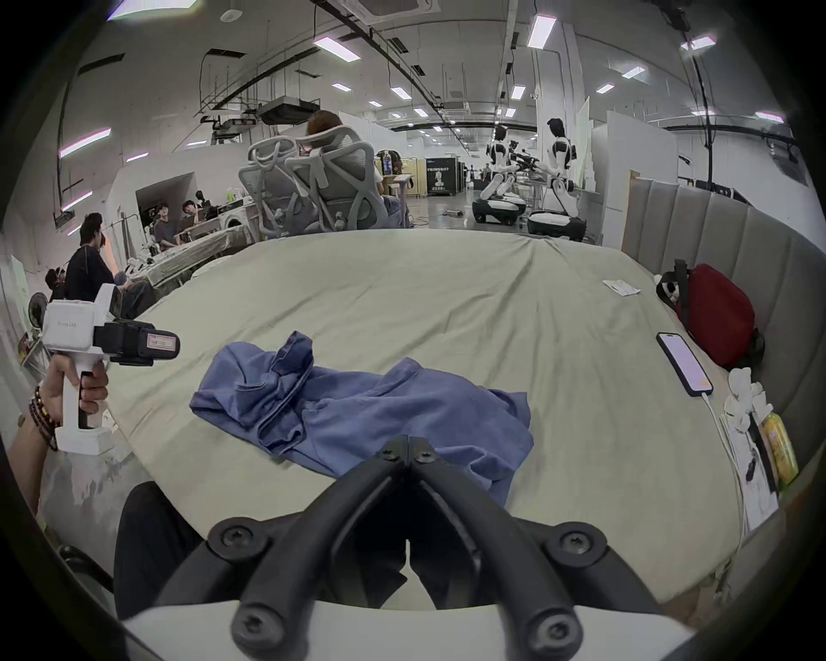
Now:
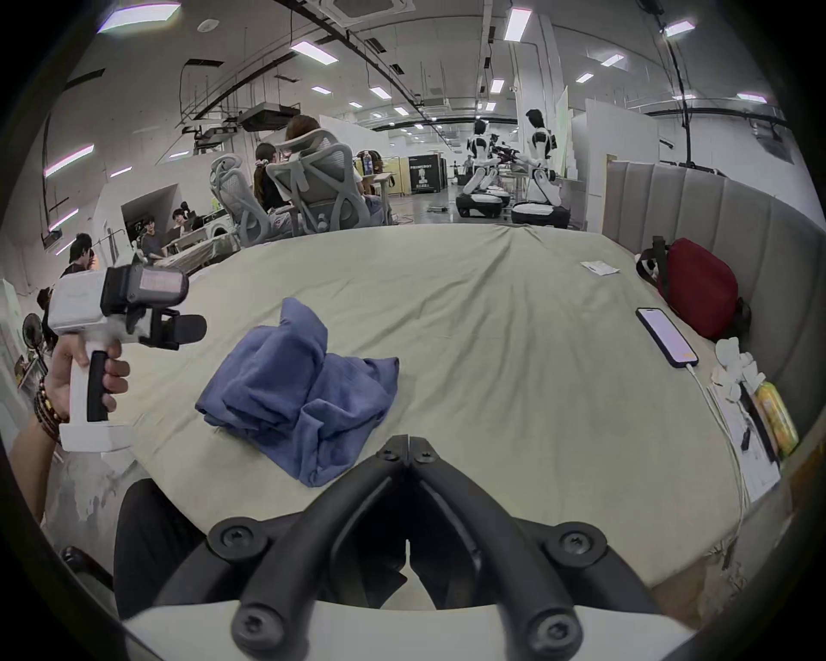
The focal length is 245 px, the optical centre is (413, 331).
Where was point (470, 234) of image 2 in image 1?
[492, 243]
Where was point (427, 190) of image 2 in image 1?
[443, 193]
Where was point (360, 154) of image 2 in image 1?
[380, 153]
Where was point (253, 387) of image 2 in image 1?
moved
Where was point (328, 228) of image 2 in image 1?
[344, 227]
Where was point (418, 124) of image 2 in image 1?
[437, 126]
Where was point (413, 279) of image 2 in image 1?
[437, 289]
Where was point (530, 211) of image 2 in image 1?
[547, 221]
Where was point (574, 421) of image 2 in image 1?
[599, 449]
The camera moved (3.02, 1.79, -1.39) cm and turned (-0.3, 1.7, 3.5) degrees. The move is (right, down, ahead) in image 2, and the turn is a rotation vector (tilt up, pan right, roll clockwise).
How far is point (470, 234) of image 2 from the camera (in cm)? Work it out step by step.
Same point in image 1: (492, 243)
Lens distortion: small
With the camera's turn undone = (492, 243) rotated by (0.3, -1.7, -3.5) degrees = (479, 238)
Disparity in x = 479 − 470 = 9 px, too small to triangulate
Depth by eye ≈ 81.8 cm
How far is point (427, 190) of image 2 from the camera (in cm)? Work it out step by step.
Same point in image 1: (443, 193)
Lens distortion: too large to triangulate
Depth by eye ≈ 593.0 cm
